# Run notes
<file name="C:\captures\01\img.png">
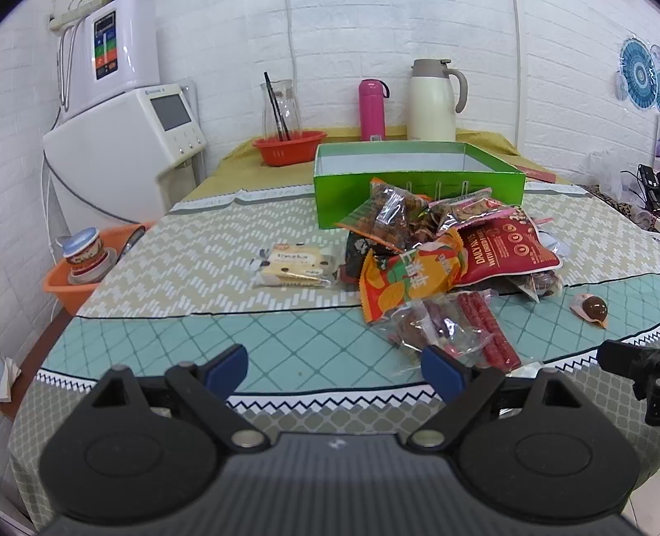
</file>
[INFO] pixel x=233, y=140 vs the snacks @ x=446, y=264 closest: The snacks @ x=446, y=264
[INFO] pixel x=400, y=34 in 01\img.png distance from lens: 63 centimeters
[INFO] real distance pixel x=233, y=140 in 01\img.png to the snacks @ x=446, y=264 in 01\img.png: 78 centimeters
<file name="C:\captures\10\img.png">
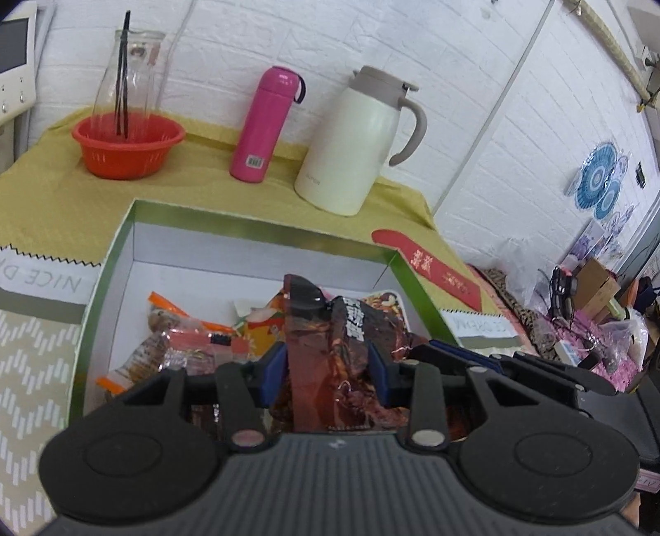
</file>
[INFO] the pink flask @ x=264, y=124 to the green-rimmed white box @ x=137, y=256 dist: 30 centimeters
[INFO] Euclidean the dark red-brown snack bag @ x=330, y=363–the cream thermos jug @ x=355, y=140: 41 centimeters
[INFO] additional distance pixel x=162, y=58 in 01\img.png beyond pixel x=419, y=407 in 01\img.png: 45 centimeters
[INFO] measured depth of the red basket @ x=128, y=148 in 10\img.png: 29 centimeters
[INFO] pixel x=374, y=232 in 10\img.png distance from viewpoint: 54 centimeters
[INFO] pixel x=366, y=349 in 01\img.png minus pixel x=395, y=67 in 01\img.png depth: -48 centimeters
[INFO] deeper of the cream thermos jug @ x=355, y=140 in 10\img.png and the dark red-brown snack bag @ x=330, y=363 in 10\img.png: The cream thermos jug
